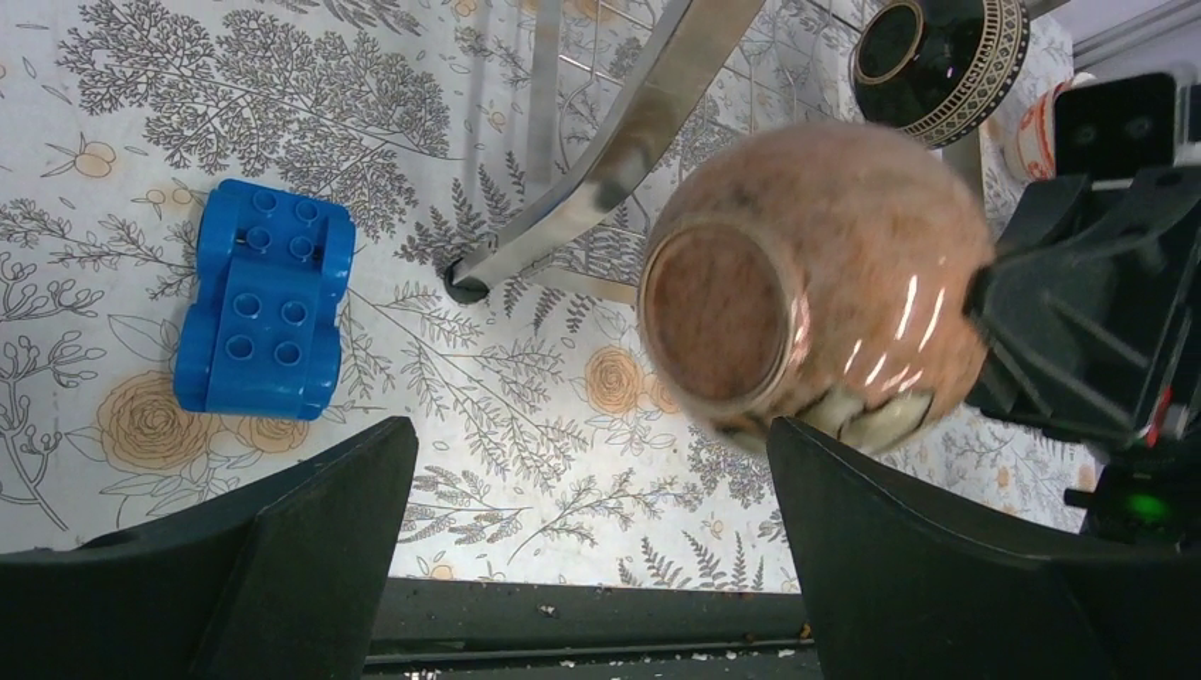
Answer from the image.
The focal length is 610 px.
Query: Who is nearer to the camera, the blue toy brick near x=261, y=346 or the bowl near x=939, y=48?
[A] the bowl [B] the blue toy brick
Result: B
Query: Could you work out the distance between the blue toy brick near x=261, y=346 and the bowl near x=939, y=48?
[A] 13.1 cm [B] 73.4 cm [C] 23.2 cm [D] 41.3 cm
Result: D
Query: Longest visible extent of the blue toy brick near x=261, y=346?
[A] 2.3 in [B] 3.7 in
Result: B
